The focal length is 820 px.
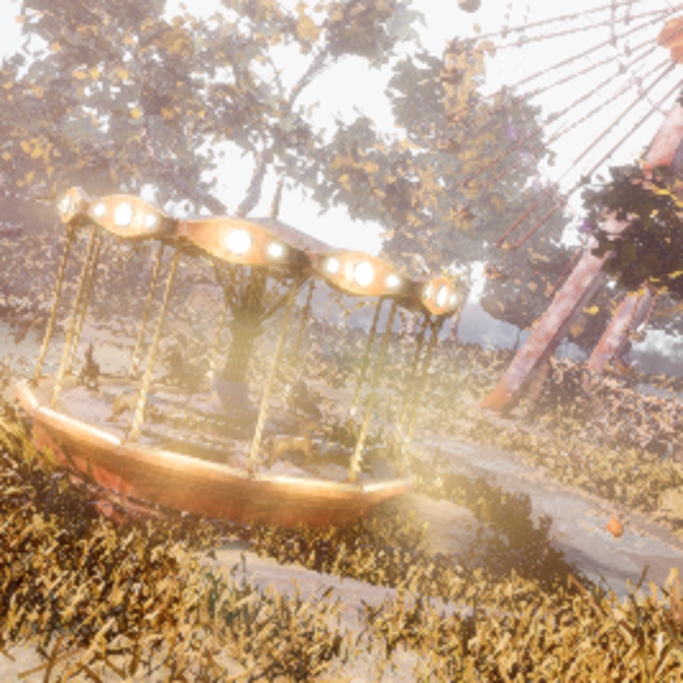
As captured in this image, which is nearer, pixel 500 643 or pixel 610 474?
pixel 500 643

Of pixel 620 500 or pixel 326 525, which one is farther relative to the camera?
pixel 620 500

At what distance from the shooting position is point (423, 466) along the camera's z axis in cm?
2262

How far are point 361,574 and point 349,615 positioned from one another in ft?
11.0

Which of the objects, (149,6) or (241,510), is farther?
(149,6)

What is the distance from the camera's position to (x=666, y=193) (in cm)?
2850

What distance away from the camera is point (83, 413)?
48.3ft

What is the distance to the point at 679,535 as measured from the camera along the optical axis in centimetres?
2726

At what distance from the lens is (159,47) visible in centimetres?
5477

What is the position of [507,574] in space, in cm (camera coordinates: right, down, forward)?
(277, 391, 1401)

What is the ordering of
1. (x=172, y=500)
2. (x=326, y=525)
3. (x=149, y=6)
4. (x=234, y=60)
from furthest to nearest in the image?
(x=234, y=60) > (x=149, y=6) > (x=326, y=525) > (x=172, y=500)

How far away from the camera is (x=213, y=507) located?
13079mm

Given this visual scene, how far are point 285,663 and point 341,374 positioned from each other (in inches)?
1488

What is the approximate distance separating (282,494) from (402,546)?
2604mm

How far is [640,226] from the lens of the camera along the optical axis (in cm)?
3042

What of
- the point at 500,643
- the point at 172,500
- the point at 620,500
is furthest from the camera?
the point at 620,500

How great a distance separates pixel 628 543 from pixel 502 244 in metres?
34.5

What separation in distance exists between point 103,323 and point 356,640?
41.7 metres

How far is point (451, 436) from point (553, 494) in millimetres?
9231

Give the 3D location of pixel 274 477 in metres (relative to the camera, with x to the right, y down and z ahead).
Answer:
(-1.07, 2.13, 12.90)

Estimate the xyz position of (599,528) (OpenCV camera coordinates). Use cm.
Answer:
(775, 563, 2523)

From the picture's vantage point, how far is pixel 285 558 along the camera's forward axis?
1170 centimetres

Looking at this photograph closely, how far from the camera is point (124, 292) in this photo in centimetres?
5769
